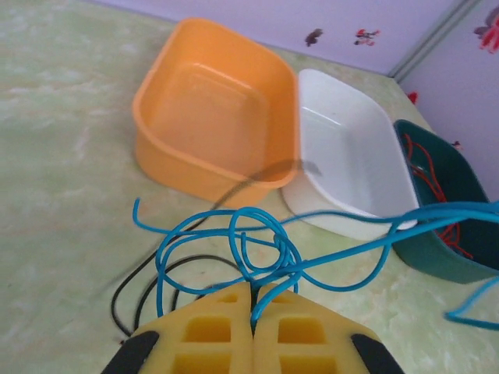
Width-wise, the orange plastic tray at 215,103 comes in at 162 mm.
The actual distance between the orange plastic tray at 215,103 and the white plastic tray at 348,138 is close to 228 mm.
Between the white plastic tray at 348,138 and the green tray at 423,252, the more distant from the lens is the white plastic tray.
